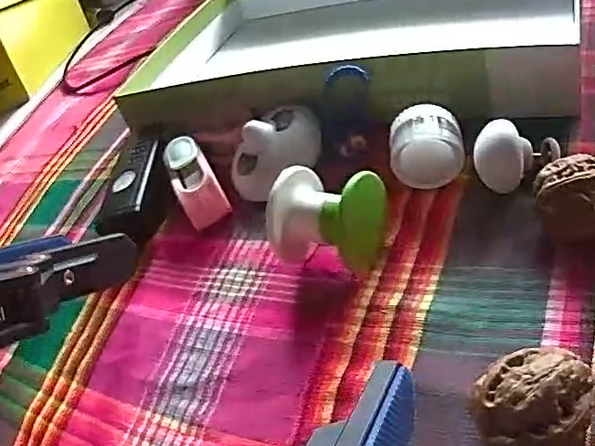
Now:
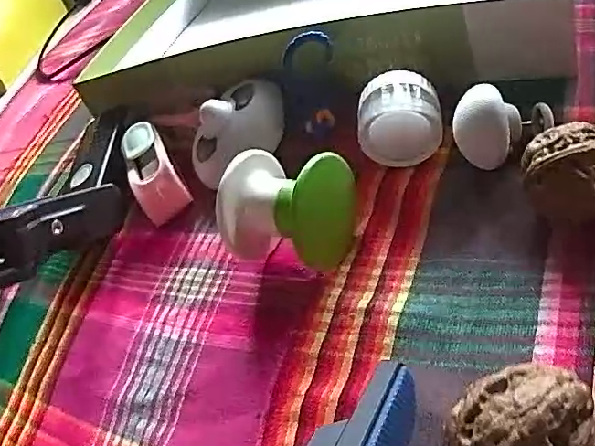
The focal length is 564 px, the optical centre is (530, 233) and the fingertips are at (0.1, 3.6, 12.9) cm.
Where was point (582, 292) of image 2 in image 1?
[583, 296]
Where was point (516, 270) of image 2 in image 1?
[527, 277]
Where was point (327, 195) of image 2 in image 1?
[365, 207]
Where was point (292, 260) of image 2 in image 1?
[331, 264]
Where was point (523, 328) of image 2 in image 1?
[532, 325]
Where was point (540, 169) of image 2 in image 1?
[550, 192]
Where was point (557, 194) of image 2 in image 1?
[562, 214]
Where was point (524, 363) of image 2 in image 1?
[536, 347]
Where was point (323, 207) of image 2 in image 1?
[362, 217]
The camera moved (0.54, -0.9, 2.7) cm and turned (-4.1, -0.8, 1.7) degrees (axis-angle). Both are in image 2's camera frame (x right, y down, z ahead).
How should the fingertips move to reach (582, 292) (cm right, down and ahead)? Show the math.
In image 1: (583, 296)
Lens distortion: small
Corrected for the turn = (583, 296) rotated by (4.1, 0.8, -1.7) degrees = (592, 254)
Disparity in y = 254 - 292 = -38 px
Pixels from centre = 254 - 233 = 21 px
Depth = (focal length × move down - pixels from centre × move ahead) / disparity = (564 × (-0.9) - 21 × 2.7) / (-38) = (-507.6 - 56.7) / (-38) = -564.3 / (-38) = 14.8 cm
Right of the camera = (x - centre x) × depth / focal length = (582 - 530) × 14.8 / 564 = 1.4 cm
Down from the camera = (y - centre y) × depth / focal length = (292 - 233) × 14.8 / 564 = 1.5 cm
Offset = (right, down, depth) - fingertips = (1.4, 1.5, 14.8) - (0.1, 3.6, 12.9) = (1.3, -2.1, 1.9) cm
Is that point where the fingertips would close? no
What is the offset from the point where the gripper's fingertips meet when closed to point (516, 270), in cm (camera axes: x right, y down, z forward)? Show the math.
In image 1: (527, 277)
Lens distortion: small
Corrected for the turn = (527, 277) rotated by (4.1, 0.8, -1.7) degrees = (536, 237)
Disparity in y = 237 - 270 = -33 px
Pixels from centre = 237 - 233 = 4 px
Depth = (focal length × move down - pixels from centre × move ahead) / disparity = (564 × (-0.9) - 4 × 2.7) / (-33) = (-507.6 - 10.8) / (-33) = -518.4 / (-33) = 15.7 cm
Right of the camera = (x - centre x) × depth / focal length = (516 - 530) × 15.7 / 564 = -0.4 cm
Down from the camera = (y - centre y) × depth / focal length = (270 - 233) × 15.7 / 564 = 1.0 cm
Offset = (right, down, depth) - fingertips = (-0.4, 1.0, 15.7) - (0.1, 3.6, 12.9) = (-0.5, -2.6, 2.8) cm
Is that point where the fingertips would close? no
